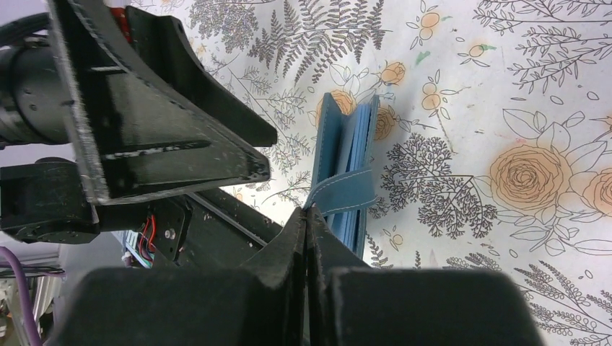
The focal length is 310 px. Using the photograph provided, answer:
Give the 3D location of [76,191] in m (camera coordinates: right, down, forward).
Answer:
(-0.248, 0.016, 0.331)

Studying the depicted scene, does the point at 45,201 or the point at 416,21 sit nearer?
the point at 416,21

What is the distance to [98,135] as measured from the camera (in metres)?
0.142

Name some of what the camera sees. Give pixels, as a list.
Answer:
- holder (348,136)

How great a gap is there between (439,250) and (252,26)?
29.0cm

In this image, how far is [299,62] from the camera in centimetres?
29.4

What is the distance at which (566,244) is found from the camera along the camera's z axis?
17.2 centimetres

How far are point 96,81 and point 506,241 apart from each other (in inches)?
9.38

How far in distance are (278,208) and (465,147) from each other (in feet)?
0.555

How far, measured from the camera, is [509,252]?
188mm

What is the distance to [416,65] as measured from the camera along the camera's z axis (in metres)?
0.229

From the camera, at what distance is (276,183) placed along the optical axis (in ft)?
0.991

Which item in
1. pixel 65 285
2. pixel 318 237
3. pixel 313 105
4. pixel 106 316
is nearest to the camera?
pixel 106 316

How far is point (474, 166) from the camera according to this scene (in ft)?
0.663

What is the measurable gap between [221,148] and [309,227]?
7.0 cm

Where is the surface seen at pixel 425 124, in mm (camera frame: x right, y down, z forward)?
(83, -37, 223)

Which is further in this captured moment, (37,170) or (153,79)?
(37,170)

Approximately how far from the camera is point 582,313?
0.549 feet
